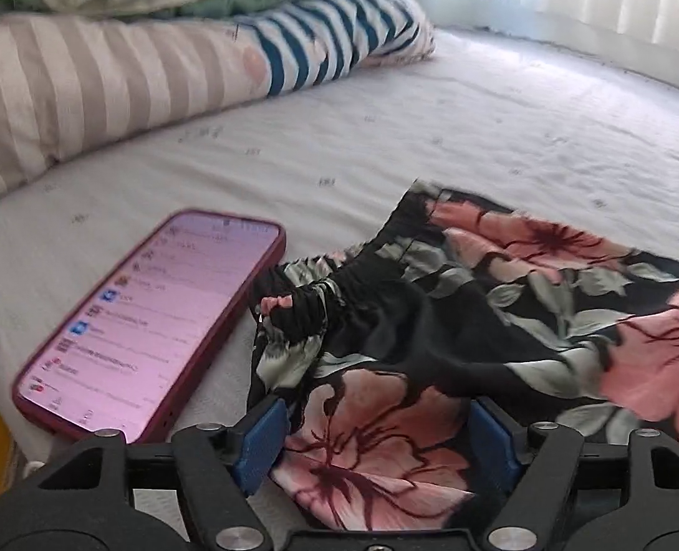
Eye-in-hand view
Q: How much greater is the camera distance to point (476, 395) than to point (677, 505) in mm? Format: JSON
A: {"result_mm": 107}
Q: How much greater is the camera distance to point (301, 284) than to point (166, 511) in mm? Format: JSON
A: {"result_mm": 49}
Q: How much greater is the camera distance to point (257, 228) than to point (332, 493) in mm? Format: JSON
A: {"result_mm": 129}
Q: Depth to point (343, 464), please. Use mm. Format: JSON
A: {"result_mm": 148}
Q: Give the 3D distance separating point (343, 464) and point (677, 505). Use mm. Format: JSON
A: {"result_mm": 112}
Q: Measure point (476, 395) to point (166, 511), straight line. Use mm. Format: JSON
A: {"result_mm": 118}
